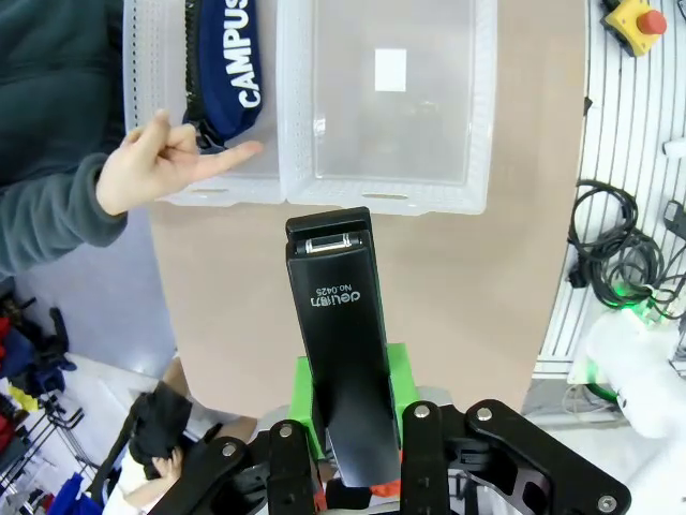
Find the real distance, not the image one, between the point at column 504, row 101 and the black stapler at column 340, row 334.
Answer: 41.0 centimeters
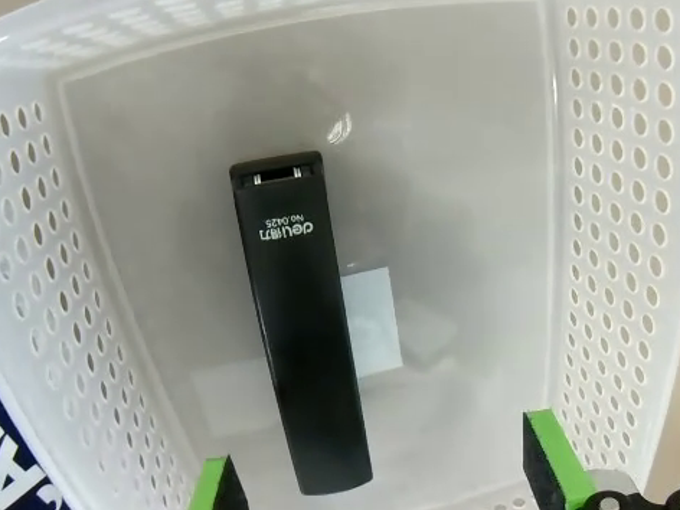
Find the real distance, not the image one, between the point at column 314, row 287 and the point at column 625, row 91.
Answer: 12.9 centimeters
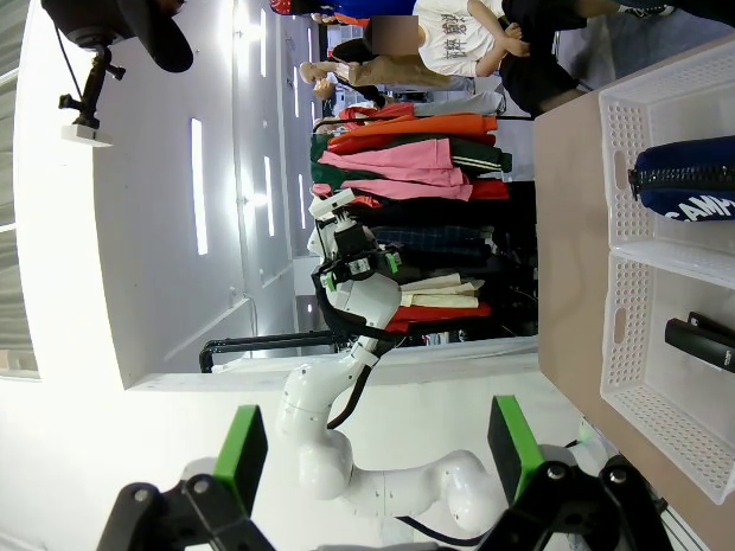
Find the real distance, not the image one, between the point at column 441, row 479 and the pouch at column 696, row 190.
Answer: 79.8 centimeters
